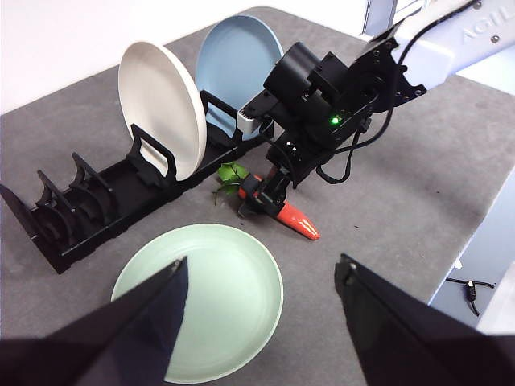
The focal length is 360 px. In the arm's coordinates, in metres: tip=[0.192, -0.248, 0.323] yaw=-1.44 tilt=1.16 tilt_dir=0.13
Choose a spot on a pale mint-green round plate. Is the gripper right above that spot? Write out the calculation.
Pale mint-green round plate: pixel (233, 309)
Spot straight below the gripper: below the picture
Gap right in the picture ≈ -0.036 m
Gap up in the picture ≈ 0.152 m
Picture right, in the arm's axes = (cos(yaw), sin(yaw)) = (cos(-1.44), sin(-1.44)) = (0.130, -0.991)
Picture up, in the arm's axes = (-sin(yaw), cos(yaw)) = (0.991, 0.130)
Move = gap right * picture right + gap up * picture up = -0.036 * (0.130, -0.991) + 0.152 * (0.991, 0.130) = (0.146, 0.055) m
Target = tip + move = (0.192, -0.248) + (0.146, 0.055) = (0.338, -0.193) m
Length of the move = sqrt(0.146^2 + 0.055^2) = 0.156 m
Lined up (within 0.02 m)? 0.156 >= 0.02, so no
